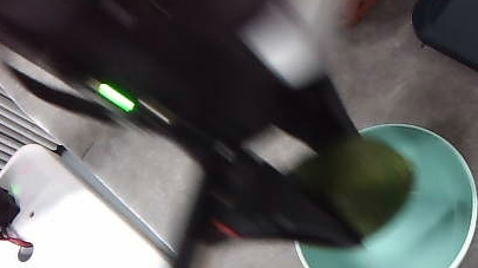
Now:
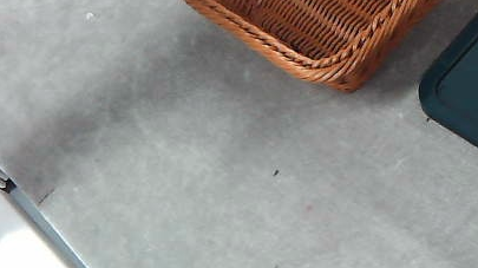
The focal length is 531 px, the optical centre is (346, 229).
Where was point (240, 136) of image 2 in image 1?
hidden
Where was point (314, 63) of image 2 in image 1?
hidden
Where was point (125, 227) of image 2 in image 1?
[159, 170]
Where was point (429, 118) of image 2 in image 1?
[422, 45]
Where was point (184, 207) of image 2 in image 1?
hidden
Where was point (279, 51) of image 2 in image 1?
out of view
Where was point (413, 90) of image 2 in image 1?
[407, 20]
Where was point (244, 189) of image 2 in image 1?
hidden
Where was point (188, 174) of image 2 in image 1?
hidden
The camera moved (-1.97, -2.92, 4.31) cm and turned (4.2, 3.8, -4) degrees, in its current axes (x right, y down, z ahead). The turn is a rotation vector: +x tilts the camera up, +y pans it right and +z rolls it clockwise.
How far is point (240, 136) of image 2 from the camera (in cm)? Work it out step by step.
In image 1: hidden, so can't triangulate
Depth by eye ≈ 43.5 cm
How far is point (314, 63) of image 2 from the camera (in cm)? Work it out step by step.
In image 1: hidden, so can't triangulate
Depth by eye ≈ 36.5 cm
